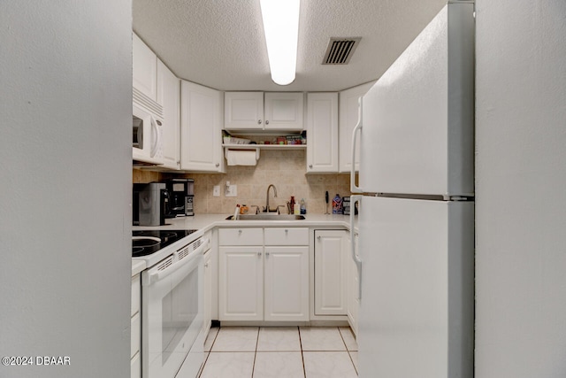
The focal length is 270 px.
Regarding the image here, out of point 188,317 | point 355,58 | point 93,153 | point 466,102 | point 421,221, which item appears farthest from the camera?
point 355,58

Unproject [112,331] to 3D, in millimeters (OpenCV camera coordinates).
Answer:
(-346, 289, 539)

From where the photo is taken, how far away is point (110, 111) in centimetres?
54

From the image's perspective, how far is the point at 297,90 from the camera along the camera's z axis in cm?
263

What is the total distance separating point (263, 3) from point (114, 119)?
1.07m

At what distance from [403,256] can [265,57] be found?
69.4 inches

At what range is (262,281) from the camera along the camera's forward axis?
230 cm

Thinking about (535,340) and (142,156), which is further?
(142,156)

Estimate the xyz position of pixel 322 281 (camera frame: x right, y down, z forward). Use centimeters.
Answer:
(34, 81, 232)

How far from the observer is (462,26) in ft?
1.97

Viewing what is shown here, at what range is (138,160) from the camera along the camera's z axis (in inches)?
69.3

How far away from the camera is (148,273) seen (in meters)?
1.06

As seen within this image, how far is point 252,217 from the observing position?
2775 mm

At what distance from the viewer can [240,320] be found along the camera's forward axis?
230cm

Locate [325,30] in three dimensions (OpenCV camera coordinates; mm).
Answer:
(267, -987, 1654)

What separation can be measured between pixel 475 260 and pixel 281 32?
1.41 m

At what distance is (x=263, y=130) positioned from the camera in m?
2.76

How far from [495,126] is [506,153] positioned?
6cm

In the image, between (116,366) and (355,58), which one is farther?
(355,58)

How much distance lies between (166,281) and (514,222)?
1238 mm

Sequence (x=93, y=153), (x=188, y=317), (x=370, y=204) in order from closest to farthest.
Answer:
1. (x=93, y=153)
2. (x=370, y=204)
3. (x=188, y=317)

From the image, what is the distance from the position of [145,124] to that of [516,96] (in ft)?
5.50
